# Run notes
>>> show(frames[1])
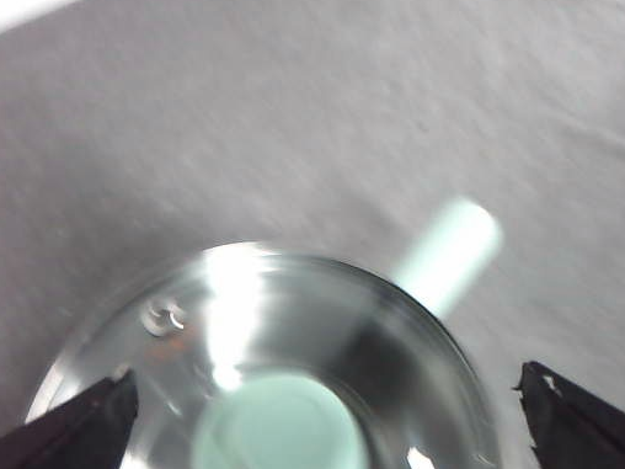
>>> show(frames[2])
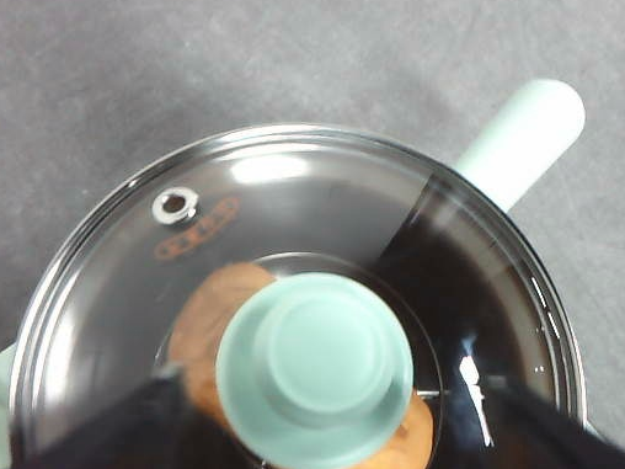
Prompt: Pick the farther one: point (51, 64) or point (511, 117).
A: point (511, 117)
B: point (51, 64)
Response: B: point (51, 64)

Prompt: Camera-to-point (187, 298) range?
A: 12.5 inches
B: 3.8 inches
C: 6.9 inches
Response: C: 6.9 inches

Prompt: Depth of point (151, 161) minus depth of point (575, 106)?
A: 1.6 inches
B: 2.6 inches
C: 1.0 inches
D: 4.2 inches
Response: D: 4.2 inches

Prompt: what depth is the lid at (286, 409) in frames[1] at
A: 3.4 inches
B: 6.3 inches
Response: B: 6.3 inches

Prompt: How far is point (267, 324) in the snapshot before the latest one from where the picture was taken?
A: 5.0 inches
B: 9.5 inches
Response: B: 9.5 inches

